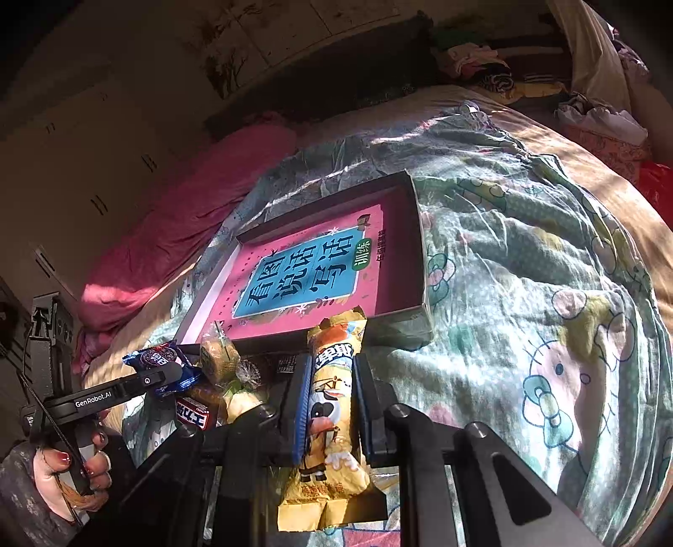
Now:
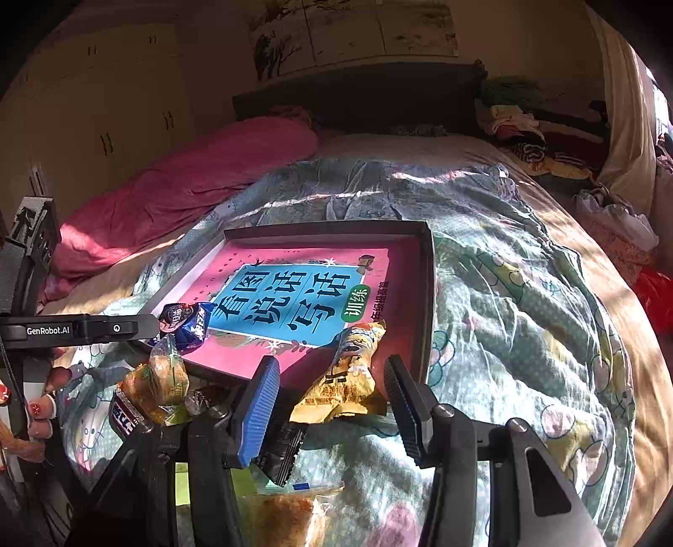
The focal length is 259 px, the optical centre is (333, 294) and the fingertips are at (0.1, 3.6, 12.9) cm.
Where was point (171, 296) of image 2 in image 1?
[205, 306]
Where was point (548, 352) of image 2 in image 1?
[543, 245]
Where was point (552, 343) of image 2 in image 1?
[545, 236]
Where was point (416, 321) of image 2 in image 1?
[414, 251]
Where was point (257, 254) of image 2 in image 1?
[271, 246]
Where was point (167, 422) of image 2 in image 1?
[226, 398]
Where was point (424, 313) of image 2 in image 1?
[420, 244]
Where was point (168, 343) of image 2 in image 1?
[215, 329]
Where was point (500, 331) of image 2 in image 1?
[492, 238]
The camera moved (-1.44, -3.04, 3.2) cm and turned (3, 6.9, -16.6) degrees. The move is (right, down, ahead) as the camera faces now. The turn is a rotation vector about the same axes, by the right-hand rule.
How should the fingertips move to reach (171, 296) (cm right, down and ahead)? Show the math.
Same point in image 1: (205, 306)
Lens distortion: too large to triangulate
Depth ≈ 29.0 cm
Right of the camera ≈ -21.2 cm
Down from the camera ≈ 0.3 cm
Offset = (right, down, depth) − fingertips = (-21.2, 0.3, 29.0) − (0.1, 3.6, 12.9) = (-21.3, -3.3, 16.1) cm
Between the fingers? no
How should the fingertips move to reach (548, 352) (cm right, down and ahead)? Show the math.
Same point in image 1: (543, 245)
Lens distortion: too large to triangulate
Depth ≈ 15.1 cm
Right of the camera ≈ 17.3 cm
Down from the camera ≈ 4.7 cm
Offset = (right, down, depth) − fingertips = (17.3, 4.7, 15.1) − (0.1, 3.6, 12.9) = (17.2, 1.1, 2.2) cm
Between the fingers? no
